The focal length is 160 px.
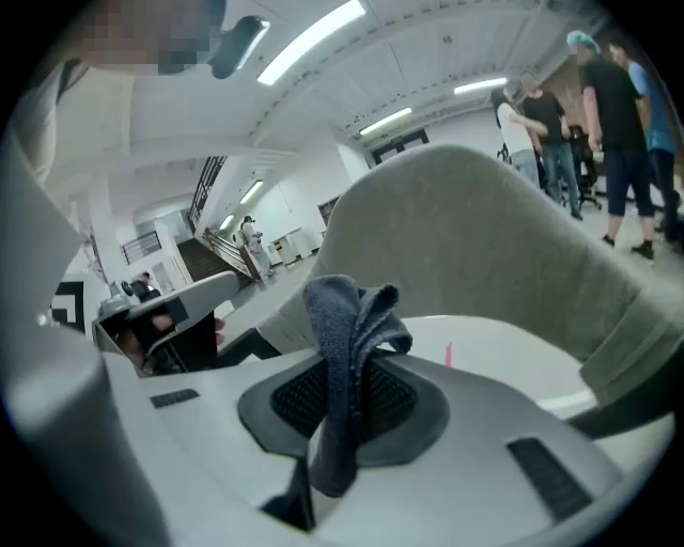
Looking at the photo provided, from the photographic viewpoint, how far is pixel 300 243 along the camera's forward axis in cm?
390.6

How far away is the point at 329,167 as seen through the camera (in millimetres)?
3112

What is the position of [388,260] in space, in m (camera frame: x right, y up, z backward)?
(0.066, 0.012, -0.251)

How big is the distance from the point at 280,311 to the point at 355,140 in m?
4.996

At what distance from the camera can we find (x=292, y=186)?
12.200ft

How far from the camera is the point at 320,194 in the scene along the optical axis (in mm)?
3490

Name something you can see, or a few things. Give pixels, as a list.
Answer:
- people (610, 127)
- cloth (348, 352)

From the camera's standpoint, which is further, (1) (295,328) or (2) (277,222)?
(2) (277,222)

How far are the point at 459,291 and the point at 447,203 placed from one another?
0.394ft

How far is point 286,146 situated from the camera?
2.943 meters

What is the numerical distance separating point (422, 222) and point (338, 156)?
3556 mm

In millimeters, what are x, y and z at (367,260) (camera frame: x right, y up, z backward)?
(33, 13, -268)

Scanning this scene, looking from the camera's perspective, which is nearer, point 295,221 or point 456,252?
point 456,252

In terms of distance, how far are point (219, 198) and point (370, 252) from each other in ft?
15.971

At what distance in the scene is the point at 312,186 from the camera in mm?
3483

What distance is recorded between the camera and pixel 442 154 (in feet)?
0.531

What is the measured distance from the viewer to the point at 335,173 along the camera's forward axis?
3129 millimetres

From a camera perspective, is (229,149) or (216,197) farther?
(216,197)
